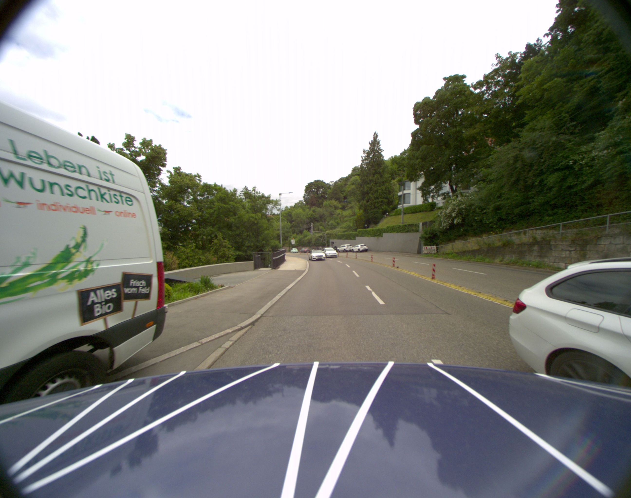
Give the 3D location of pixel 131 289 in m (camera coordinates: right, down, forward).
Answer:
(-1.99, 0.41, 2.37)

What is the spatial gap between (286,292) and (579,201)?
51.6 ft

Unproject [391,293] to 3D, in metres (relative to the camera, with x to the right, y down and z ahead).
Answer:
(2.66, 1.50, 7.93)

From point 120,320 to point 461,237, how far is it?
26.4 metres

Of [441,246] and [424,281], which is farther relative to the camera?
[441,246]

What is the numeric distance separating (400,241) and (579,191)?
2329cm

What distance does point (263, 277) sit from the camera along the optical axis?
1322 cm

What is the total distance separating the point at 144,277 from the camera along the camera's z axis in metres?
2.55

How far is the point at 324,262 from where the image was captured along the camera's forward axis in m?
25.6

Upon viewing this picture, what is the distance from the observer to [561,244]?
10881 millimetres

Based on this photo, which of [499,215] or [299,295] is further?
[499,215]

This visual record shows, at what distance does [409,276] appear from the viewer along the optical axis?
12.1 m

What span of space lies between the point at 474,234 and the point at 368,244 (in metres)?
25.3

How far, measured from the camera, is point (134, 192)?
8.46ft

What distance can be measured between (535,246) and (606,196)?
11.1ft

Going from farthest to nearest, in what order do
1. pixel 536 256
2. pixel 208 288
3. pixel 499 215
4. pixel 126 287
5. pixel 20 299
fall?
pixel 499 215, pixel 536 256, pixel 208 288, pixel 126 287, pixel 20 299

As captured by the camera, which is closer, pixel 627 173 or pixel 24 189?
pixel 24 189

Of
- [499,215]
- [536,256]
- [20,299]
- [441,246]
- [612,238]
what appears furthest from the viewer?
[441,246]

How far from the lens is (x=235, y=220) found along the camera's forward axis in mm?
21856

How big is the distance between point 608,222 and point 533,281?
12005 mm

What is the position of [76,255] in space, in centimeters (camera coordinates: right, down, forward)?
(-205, 4, 189)

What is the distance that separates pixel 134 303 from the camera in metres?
2.40

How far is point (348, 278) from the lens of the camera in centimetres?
1223
